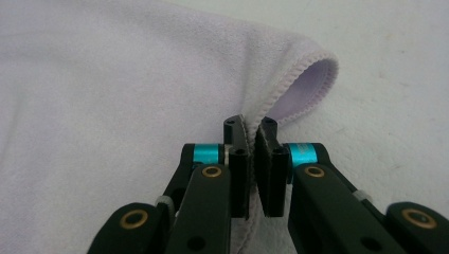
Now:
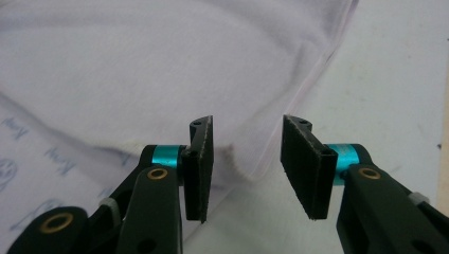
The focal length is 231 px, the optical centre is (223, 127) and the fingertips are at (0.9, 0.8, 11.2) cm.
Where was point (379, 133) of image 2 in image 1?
[430, 137]
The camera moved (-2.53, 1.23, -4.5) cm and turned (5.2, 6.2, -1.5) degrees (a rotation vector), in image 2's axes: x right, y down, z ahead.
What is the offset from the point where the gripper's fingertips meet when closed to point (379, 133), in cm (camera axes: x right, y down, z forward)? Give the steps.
Same point in image 1: (430, 137)
Lens distortion: small
Without the rotation = (430, 137) rotated by (-5.2, -6.2, 1.5) degrees = (390, 161)
Shift in y = 161 - 133 = 28 px
Pixels from centre = 161 - 127 = 34 px
Depth = (focal length * move down - pixels from centre * move ahead) / shift = (231 * 1.23 - 34 * (-4.5)) / 28 = (284.13 - (-153)) / 28 = 437.13 / 28 = 15.6 cm
Right of the camera ~ 10.7 cm
Down from the camera ~ 0.4 cm
Offset = (right, down, depth) - fingertips = (10.7, 0.4, 15.6) - (0.9, 0.8, 11.2) = (9.8, -0.4, 4.4) cm
Would closing now pinch that exact spot? no
